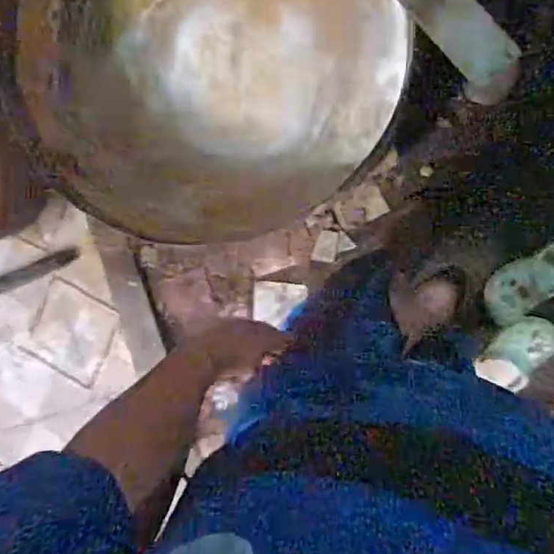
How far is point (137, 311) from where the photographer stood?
1.572m

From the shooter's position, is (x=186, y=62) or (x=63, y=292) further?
(x=63, y=292)

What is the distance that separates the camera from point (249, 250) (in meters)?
1.428

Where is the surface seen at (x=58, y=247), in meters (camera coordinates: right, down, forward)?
(-0.633, -0.103, 1.691)

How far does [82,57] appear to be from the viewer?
967mm

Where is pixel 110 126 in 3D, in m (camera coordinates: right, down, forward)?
(-0.312, -0.287, 1.035)

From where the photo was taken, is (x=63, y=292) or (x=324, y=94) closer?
(x=324, y=94)

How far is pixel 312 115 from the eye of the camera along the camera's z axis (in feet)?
2.983

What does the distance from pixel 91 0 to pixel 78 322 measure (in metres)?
1.112

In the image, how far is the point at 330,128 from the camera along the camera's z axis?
0.903 meters

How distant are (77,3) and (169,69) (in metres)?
0.188

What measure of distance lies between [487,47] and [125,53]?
0.647 meters

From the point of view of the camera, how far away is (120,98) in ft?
3.317

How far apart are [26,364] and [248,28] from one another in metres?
1.318

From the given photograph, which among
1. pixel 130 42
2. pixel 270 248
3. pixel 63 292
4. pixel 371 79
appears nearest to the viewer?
pixel 371 79

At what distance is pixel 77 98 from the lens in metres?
1.005

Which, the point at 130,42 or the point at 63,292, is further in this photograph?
the point at 63,292

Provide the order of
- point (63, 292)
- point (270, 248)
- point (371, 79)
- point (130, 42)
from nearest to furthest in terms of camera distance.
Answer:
1. point (371, 79)
2. point (130, 42)
3. point (270, 248)
4. point (63, 292)

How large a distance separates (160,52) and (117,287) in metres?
0.783

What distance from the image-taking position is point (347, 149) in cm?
90.1

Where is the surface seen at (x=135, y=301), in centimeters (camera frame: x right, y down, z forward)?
(-36.9, 4.7, 155.2)

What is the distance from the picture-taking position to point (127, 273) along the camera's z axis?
151.8 centimetres

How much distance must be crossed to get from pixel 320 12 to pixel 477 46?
1.068 feet
